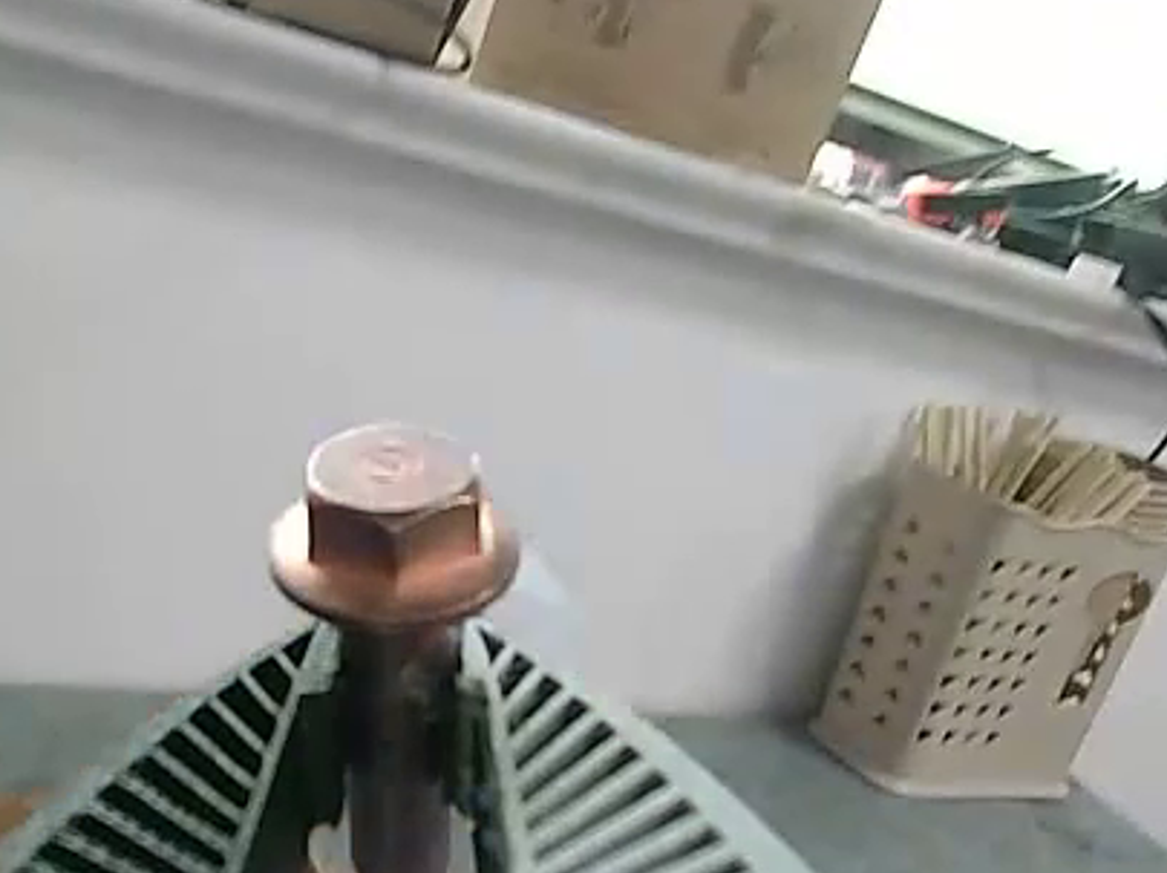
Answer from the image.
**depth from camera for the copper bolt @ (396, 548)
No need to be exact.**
Around 11 centimeters.

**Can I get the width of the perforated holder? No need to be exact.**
Around 14 centimeters.

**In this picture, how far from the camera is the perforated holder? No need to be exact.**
Around 64 centimeters.

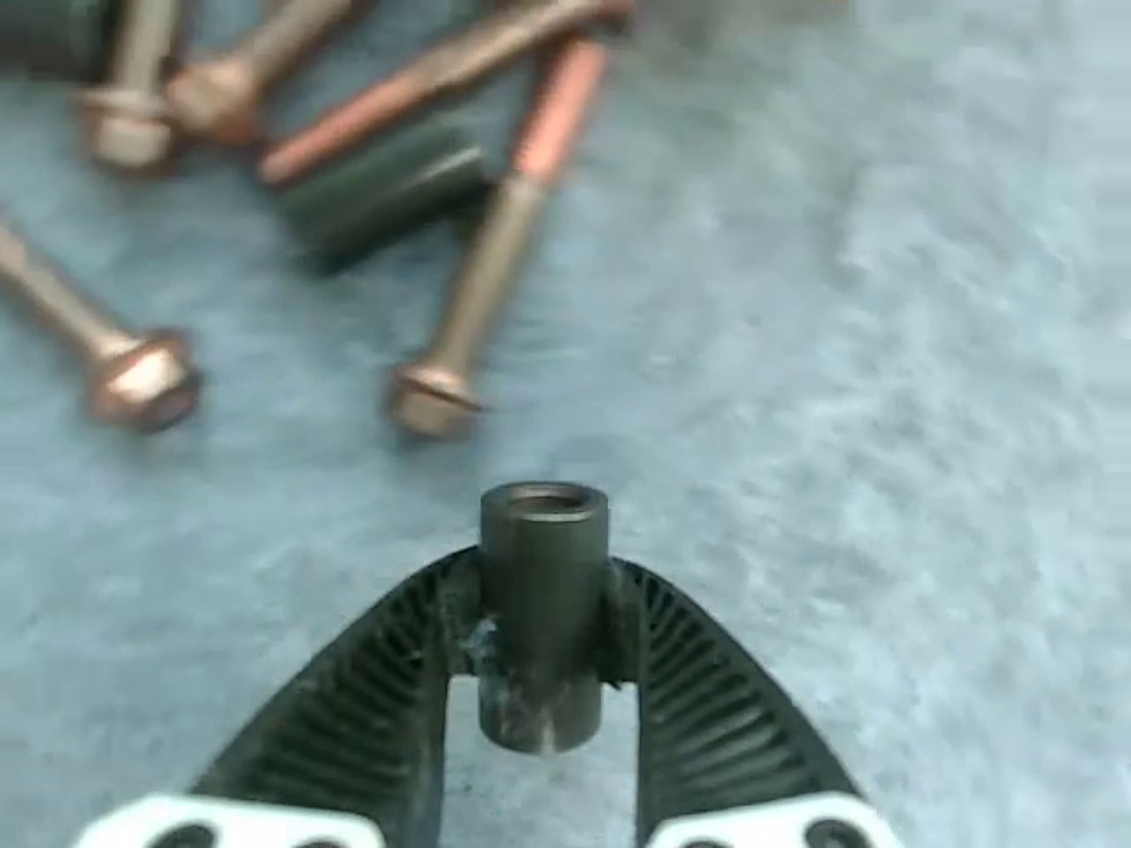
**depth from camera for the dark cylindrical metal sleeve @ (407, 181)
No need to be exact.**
Around 13 centimeters.

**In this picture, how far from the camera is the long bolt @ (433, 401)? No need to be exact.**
Around 13 centimeters.

